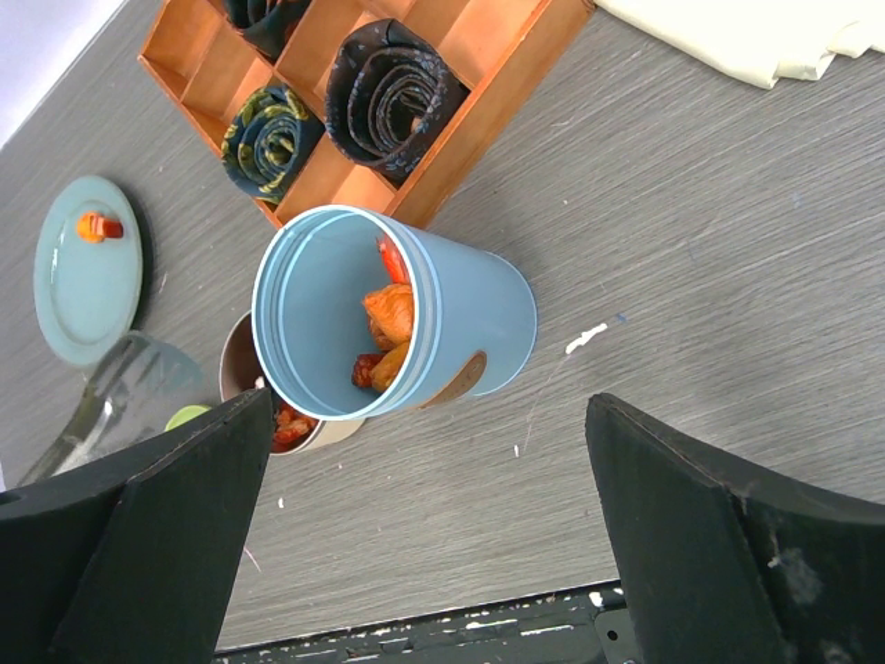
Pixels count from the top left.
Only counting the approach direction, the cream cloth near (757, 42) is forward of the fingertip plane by 0.229m.
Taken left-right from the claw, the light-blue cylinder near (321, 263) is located 0.062m left.
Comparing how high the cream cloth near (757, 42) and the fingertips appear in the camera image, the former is higher.
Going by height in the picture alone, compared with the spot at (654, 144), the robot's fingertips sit lower.
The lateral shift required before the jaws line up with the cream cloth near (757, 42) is 0.177m right.
